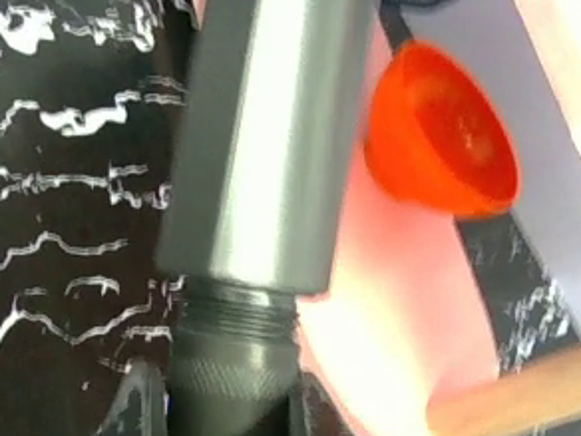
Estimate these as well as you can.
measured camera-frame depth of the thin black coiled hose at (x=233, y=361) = 11.6 centimetres
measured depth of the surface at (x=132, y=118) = 40.1 centimetres
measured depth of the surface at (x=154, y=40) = 44.4 centimetres
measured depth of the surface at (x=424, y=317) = 45.4 centimetres
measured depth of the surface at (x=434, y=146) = 48.9 centimetres
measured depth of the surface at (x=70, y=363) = 30.8 centimetres
